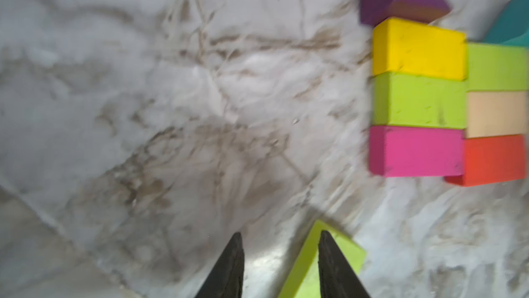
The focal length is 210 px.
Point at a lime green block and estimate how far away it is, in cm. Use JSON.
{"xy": [414, 101], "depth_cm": 12.8}
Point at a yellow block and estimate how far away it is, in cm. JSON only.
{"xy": [416, 48], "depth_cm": 12.9}
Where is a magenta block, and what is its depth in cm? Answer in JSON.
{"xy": [407, 151], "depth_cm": 12.6}
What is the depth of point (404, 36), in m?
0.13
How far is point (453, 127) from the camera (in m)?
0.14
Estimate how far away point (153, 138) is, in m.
0.11
